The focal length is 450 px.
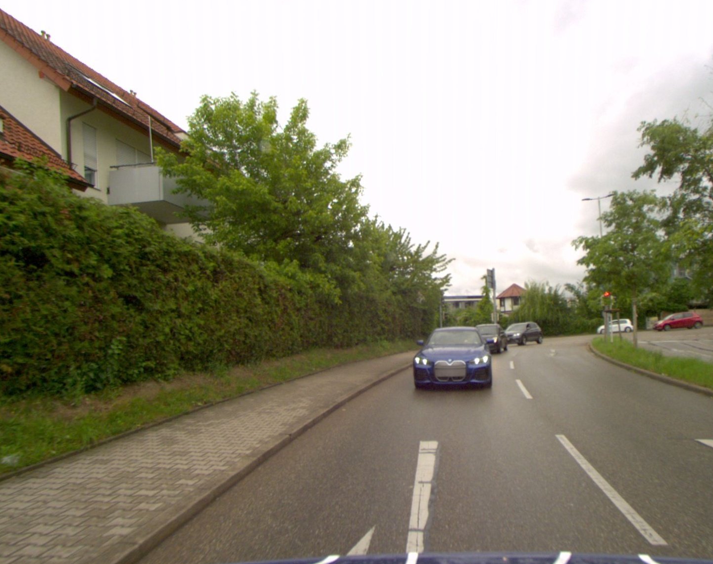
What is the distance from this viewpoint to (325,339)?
16799 mm

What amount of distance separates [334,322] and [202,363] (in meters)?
8.32

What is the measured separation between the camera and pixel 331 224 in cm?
1490

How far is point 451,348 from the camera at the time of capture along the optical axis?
11.2 meters

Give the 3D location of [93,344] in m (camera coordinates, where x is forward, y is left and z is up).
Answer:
(6.82, 3.62, -0.92)

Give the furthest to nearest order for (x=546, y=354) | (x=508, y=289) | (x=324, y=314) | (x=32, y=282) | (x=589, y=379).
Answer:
(x=508, y=289) → (x=546, y=354) → (x=324, y=314) → (x=589, y=379) → (x=32, y=282)

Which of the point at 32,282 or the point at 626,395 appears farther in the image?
the point at 626,395

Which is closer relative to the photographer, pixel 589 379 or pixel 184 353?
pixel 184 353

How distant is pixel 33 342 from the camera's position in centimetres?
590

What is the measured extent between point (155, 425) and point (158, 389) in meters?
1.29

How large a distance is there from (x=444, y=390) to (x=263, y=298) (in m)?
5.66

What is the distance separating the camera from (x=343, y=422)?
25.1 ft

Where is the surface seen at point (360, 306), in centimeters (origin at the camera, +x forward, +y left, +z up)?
(2059, -29, -117)

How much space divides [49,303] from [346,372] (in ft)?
32.1

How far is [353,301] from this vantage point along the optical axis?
20.1m

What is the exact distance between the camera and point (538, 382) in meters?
11.1

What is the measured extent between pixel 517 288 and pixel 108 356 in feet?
207

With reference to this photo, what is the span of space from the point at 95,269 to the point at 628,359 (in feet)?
49.2

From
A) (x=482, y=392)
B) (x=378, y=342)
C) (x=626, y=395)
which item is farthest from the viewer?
(x=378, y=342)

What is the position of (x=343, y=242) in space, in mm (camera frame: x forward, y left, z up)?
(17688, 357, 1438)

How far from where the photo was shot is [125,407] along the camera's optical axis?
7234 mm

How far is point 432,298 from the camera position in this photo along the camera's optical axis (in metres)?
28.2

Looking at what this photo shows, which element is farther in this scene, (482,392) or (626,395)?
(482,392)
